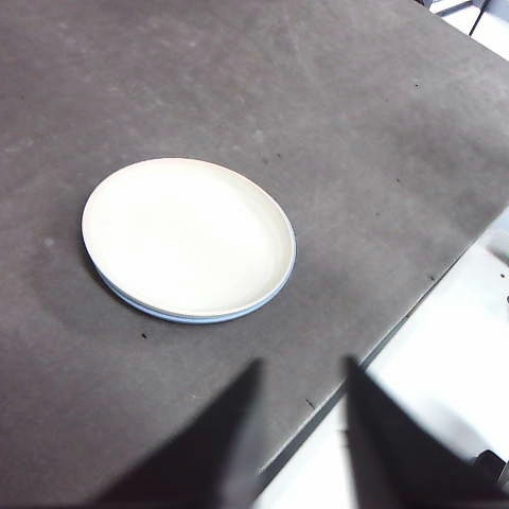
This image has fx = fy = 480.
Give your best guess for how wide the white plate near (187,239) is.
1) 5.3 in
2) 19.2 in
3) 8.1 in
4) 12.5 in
3

